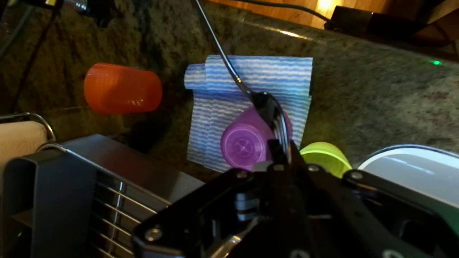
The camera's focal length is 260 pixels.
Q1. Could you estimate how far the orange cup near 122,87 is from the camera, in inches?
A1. It's roughly 14.0 in from the lens.

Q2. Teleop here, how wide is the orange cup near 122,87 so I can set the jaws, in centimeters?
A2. My estimate is 6.8 cm.

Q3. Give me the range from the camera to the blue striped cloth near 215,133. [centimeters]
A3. 37.6 cm from the camera.

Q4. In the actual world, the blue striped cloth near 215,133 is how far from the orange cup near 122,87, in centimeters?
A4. Best guess: 14.1 cm.

